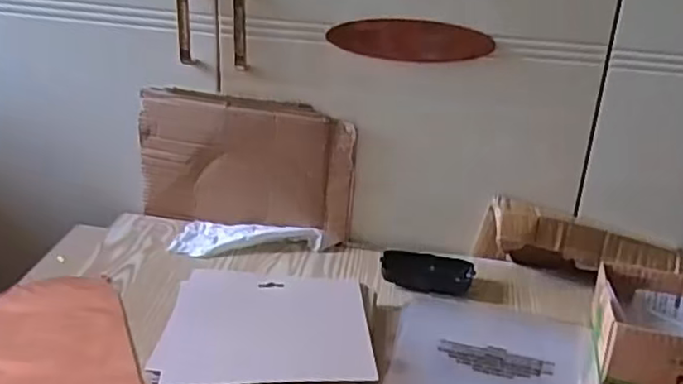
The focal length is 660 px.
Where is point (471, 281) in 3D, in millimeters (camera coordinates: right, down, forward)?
(159, 109, 797)

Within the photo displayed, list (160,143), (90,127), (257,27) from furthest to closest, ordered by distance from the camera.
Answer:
(90,127), (160,143), (257,27)

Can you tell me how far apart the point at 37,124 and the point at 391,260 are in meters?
0.713

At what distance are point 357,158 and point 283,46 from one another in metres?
0.169

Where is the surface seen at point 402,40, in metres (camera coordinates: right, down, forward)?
(0.074, -0.182, 0.783)

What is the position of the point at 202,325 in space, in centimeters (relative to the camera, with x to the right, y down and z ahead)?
(-13.9, 13.3, 67.0)

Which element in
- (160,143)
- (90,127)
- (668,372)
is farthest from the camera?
(90,127)

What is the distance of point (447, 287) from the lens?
0.792 metres

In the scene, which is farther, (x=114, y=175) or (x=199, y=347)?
(x=114, y=175)

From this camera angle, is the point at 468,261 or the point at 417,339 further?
the point at 468,261

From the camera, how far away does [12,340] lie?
2.250ft

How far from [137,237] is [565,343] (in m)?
0.546

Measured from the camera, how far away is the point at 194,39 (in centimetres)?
80.5

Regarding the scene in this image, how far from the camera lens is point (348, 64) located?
803 mm

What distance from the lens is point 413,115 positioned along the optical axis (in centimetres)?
81.9

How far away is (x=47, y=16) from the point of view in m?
1.130

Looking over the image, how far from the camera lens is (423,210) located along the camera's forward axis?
0.861 meters

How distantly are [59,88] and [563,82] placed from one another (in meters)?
0.857

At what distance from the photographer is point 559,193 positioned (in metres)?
0.836

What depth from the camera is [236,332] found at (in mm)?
672

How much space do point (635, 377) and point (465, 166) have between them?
1.050ft

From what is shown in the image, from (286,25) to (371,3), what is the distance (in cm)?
10.6

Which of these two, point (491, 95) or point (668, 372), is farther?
point (491, 95)
